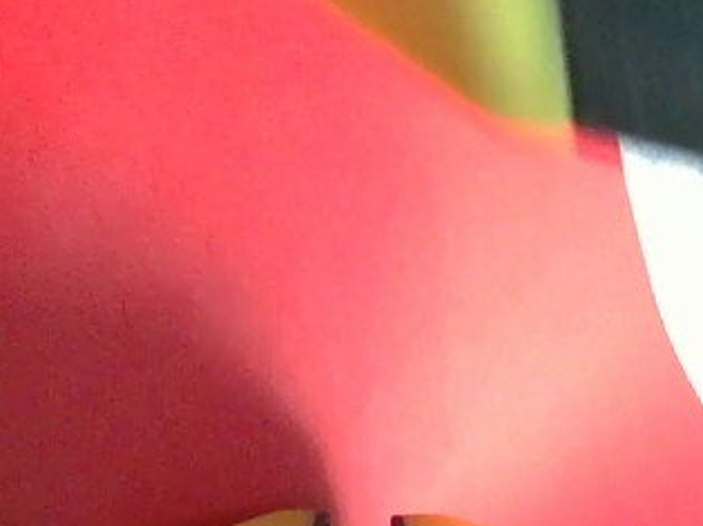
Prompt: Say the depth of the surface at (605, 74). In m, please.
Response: 0.043

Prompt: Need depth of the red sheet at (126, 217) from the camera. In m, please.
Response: 0.074

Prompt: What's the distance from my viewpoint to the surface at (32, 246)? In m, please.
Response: 0.071

